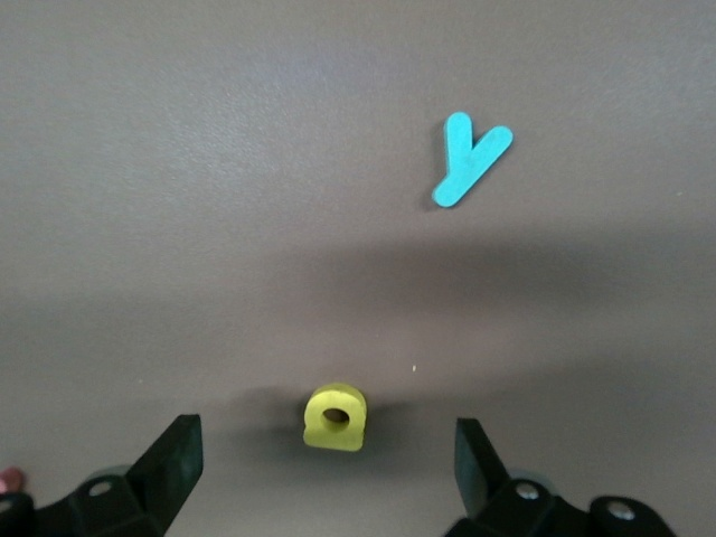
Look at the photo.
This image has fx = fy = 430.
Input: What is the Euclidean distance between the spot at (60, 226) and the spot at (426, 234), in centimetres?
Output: 15
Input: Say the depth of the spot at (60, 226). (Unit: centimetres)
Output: 17
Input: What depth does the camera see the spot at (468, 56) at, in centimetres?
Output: 16
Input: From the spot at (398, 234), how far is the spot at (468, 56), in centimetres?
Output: 7
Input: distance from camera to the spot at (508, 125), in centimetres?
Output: 16
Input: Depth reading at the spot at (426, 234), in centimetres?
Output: 17
